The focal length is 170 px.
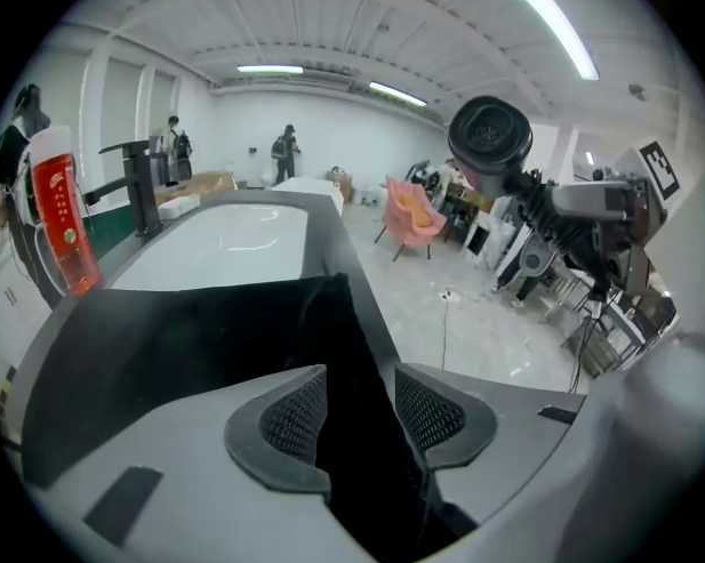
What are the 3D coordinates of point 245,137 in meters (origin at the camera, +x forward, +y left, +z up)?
(2.963, 2.521, 3.329)

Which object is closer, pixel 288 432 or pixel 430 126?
pixel 288 432

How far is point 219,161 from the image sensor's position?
10.175 feet

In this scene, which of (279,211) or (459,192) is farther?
(459,192)

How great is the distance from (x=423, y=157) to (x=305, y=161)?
289.4 centimetres

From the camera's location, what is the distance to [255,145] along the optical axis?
3.122m

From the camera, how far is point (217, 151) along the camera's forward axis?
2948 mm

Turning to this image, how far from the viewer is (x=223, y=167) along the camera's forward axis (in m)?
3.204

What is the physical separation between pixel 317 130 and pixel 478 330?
15.359 feet

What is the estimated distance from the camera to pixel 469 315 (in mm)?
1445

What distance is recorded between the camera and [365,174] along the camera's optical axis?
12.459ft

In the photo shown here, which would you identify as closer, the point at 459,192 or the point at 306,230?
the point at 306,230

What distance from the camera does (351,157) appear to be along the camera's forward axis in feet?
11.654

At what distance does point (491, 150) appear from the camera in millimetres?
94

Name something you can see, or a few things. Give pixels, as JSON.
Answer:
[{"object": "pink chair", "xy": [413, 215]}, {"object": "dryer", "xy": [490, 133]}, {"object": "bag", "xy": [193, 344]}]

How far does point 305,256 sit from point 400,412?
0.729 ft

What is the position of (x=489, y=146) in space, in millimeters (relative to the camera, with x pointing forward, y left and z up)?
(94, -110, 110)

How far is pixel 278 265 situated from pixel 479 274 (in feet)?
8.816
